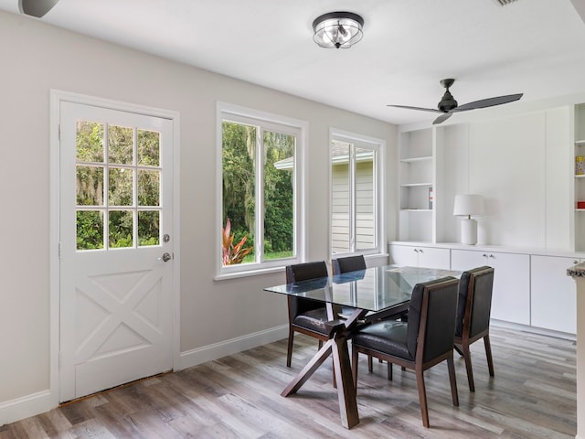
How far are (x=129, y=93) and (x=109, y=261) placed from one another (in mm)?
1251

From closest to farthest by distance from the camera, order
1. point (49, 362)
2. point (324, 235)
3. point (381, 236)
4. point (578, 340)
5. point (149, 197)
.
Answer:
point (578, 340), point (49, 362), point (149, 197), point (324, 235), point (381, 236)

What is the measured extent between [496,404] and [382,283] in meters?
1.08

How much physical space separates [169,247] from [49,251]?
842 millimetres

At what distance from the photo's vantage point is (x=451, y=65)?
3275 mm

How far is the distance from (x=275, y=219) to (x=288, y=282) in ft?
3.45

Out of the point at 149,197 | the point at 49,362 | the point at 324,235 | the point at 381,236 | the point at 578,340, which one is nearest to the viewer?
the point at 578,340

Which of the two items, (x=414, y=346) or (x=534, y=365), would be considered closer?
(x=414, y=346)

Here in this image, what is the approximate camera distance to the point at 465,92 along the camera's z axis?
4.02m

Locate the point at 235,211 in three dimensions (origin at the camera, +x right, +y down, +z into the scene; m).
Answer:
(-0.57, -0.08, 3.86)

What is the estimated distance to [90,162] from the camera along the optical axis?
2.74 meters

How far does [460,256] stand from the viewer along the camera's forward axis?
186 inches

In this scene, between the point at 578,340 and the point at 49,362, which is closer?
the point at 578,340

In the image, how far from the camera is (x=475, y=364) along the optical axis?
10.9ft

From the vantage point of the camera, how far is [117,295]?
2.87 metres

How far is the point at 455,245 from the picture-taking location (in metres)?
4.80

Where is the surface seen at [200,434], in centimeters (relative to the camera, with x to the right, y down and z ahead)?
(-54, 125, 227)

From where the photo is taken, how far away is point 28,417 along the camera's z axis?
2436mm

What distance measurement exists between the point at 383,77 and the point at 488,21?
3.77 ft

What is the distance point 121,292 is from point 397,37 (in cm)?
271

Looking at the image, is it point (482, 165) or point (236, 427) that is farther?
point (482, 165)

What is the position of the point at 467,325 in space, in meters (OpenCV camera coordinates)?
(1.24, 0.75, 2.76)

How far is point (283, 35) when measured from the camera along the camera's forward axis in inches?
107
